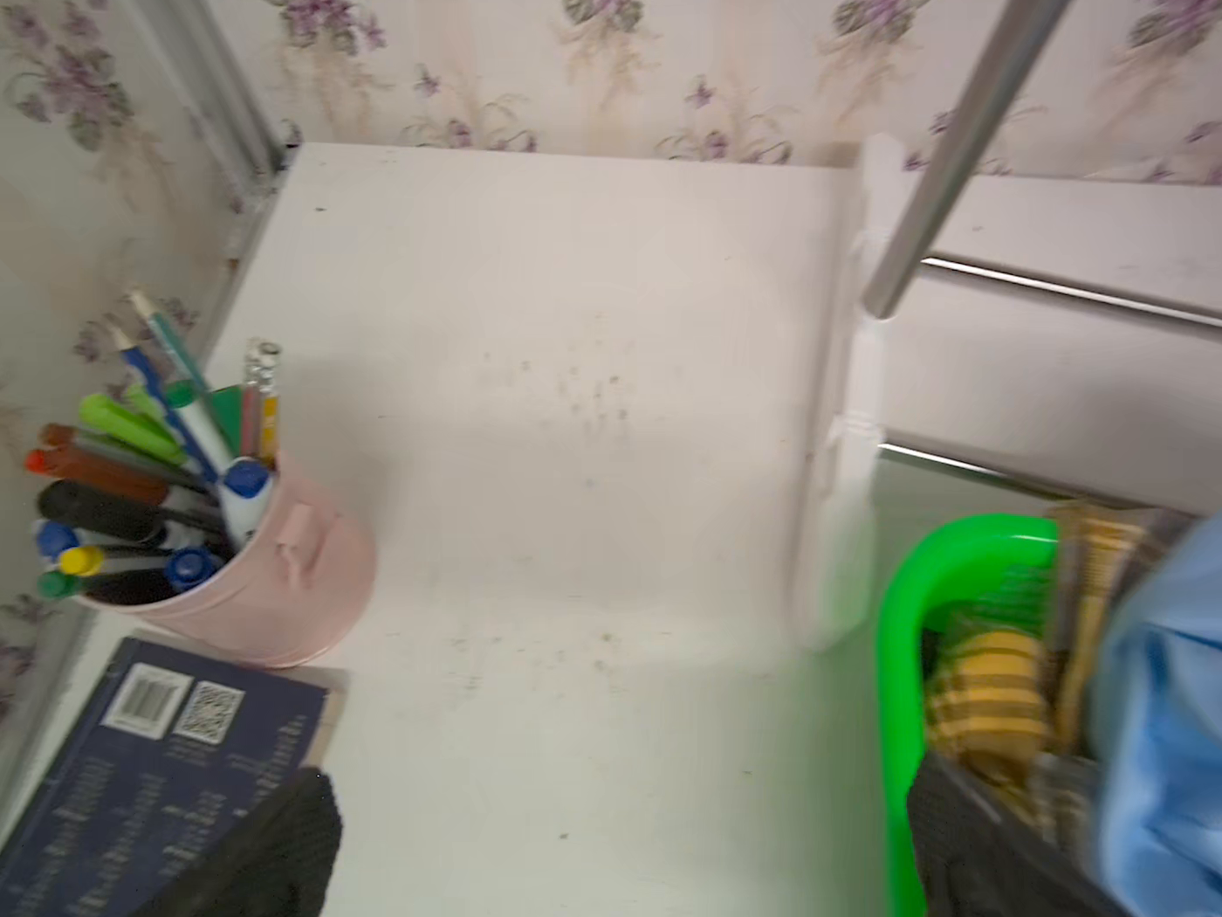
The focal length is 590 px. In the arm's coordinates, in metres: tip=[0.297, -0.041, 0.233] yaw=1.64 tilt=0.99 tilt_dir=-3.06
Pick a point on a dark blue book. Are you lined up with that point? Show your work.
Dark blue book: pixel (136, 782)
Spot straight below the gripper: (638, 817)
Offset right in the image ≈ -0.245 m
Offset up in the image ≈ 0.016 m
Image right, in the arm's axes = (cos(yaw), sin(yaw)) = (cos(1.64), sin(1.64)) = (-0.069, 0.998)
Image up, in the arm's axes = (-sin(yaw), cos(yaw)) = (-0.998, -0.069)
Move = offset right × image right + offset up × image up = -0.245 × (-0.069, 0.998) + 0.016 × (-0.998, -0.069) = (0.001, -0.246) m
Target = tip + move = (0.297, -0.041) + (0.001, -0.246) = (0.298, -0.287) m
Length of the move = √(0.001² + (-0.246)²) = 0.246 m
Lined up (within 0.02 m)? 0.246 ≥ 0.02, so no
